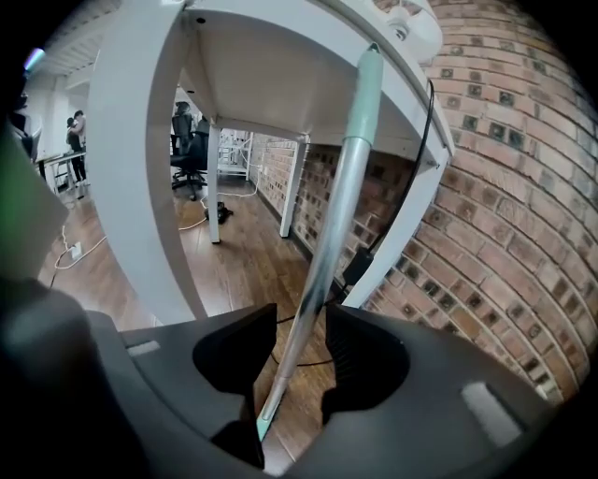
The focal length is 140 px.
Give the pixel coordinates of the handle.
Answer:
(279,374)

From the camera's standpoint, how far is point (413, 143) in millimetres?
272

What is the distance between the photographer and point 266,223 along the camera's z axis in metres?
1.256

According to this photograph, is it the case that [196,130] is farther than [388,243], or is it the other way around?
[196,130]

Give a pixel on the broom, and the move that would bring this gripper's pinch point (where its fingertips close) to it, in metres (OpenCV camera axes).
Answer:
(341, 186), offset (0.033, -0.084, -0.023)

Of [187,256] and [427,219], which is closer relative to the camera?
[427,219]

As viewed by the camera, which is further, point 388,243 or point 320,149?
point 320,149

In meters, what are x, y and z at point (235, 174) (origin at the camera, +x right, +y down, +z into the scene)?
(-1.245, -1.198, 2.455)

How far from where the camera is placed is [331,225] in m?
0.090

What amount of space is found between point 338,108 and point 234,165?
3.191 meters

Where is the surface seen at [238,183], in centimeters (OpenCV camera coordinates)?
(-105.8, -90.4, 222.1)

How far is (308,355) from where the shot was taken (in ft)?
1.444

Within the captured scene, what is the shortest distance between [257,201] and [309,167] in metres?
1.037

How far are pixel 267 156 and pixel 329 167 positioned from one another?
45.70 inches

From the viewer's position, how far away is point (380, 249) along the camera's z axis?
1.270ft

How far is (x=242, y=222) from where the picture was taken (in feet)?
3.869

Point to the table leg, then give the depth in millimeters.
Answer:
(411,224), 317 millimeters

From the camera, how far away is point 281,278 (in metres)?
0.754

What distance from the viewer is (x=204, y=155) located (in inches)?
50.48

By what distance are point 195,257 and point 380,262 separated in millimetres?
914
